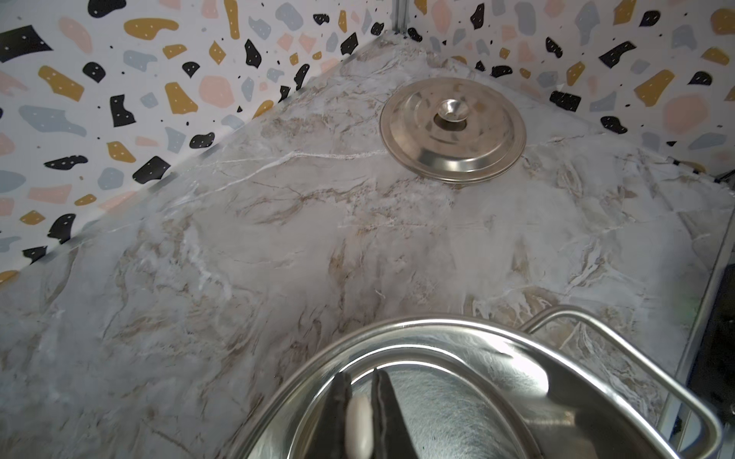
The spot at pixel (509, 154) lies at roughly 44.1 cm from the camera.
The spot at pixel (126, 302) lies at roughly 34.8 cm from the camera.
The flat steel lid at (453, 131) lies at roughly 45.3 cm from the camera.
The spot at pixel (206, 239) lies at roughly 38.7 cm from the camera.
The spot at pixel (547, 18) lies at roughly 48.0 cm from the camera.
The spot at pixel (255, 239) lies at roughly 38.5 cm from the camera.
